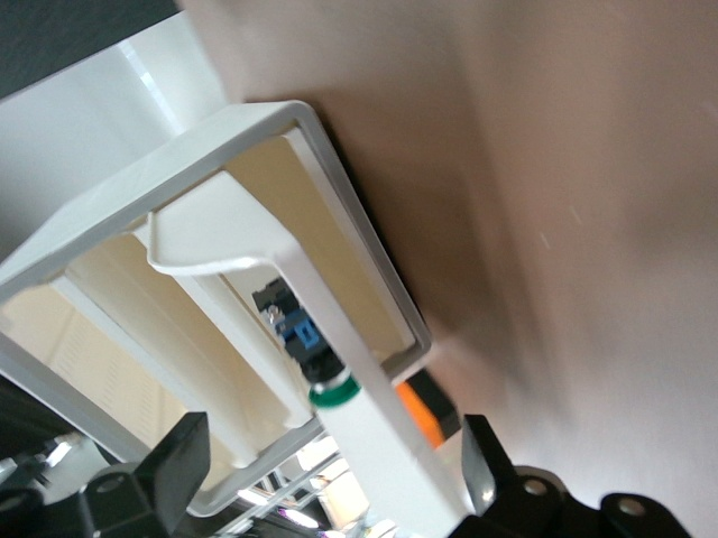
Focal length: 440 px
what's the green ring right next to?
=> it's next to the black and blue part, at one end of it.
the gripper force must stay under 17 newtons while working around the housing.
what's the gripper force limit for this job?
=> under 17 newtons
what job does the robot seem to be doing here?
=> maybe handling or assembling parts of a pale housing, but it's not clear
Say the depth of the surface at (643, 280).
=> 14.2 centimeters
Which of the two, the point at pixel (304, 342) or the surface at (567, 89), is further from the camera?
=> the point at pixel (304, 342)
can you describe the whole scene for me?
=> a tilted view shows a pale, open box-like housing with a grey rim and a long white piece across it, against a shiny brownish-grey surface. a small black and blue part with a green ring sits by the white piece, and there's something orange and black by the rim. black gripper fingers poke in at the bottom, with some bright lights in the background.
